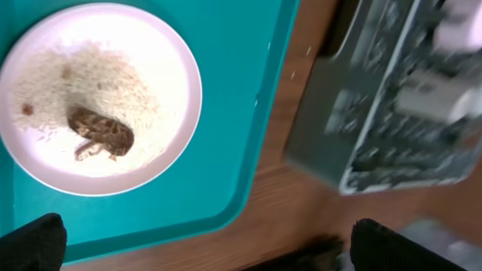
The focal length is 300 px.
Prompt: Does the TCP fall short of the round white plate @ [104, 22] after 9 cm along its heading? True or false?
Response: true

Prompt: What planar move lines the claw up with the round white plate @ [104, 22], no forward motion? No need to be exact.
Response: left 9 cm / up 4 cm

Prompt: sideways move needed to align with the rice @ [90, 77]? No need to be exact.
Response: left 11 cm

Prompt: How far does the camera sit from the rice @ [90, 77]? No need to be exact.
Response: 27 cm

